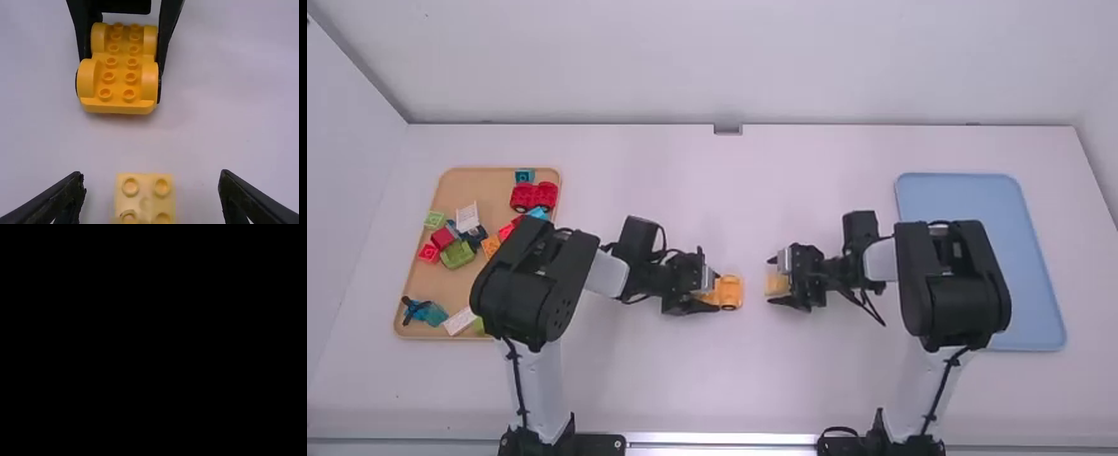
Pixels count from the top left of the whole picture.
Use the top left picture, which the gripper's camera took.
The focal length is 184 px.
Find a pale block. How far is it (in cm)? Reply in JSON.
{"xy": [145, 198], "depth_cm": 9.4}
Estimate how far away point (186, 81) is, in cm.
17.8
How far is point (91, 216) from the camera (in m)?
0.104
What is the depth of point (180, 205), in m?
0.114
